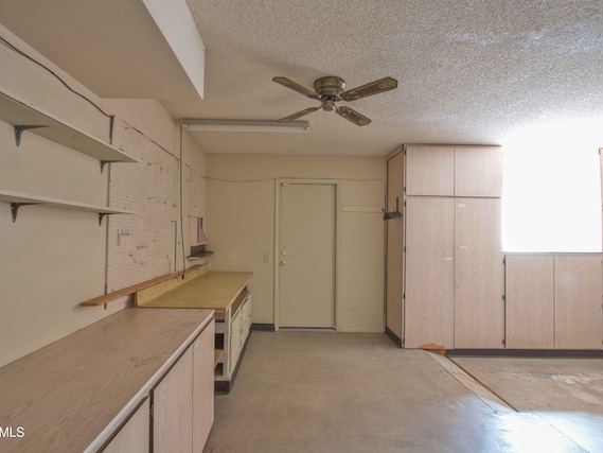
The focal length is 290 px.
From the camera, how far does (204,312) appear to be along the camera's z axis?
2038 millimetres

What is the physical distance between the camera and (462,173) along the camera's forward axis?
12.6 ft

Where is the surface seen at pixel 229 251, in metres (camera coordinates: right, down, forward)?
(-1.08, 0.38, 4.32)

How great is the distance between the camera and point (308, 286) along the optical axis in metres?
4.40

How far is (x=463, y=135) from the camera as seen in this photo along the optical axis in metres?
3.51

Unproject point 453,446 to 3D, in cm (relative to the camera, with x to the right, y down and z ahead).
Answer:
(106, 154, 211)

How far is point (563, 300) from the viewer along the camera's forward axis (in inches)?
151

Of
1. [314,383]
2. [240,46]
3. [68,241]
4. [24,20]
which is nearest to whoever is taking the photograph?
[24,20]

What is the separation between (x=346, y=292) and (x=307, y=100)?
2803mm

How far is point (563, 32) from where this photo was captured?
1.72 m

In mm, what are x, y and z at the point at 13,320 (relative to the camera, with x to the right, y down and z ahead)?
(-1205, 394, 1165)

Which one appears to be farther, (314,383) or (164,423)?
(314,383)

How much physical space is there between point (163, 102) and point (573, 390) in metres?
4.79

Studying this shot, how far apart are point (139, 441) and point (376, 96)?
8.78ft

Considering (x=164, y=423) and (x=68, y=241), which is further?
(x=68, y=241)

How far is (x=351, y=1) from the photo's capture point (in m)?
1.48

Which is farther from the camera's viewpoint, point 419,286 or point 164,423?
point 419,286

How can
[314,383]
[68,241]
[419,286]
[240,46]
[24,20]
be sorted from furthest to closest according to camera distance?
[419,286]
[314,383]
[240,46]
[68,241]
[24,20]

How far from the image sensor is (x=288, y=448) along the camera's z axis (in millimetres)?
2006

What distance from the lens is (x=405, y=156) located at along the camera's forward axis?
382cm

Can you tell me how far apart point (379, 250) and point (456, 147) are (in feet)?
5.54

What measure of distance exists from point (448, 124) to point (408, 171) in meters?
0.77

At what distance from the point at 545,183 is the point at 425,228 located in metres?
1.66
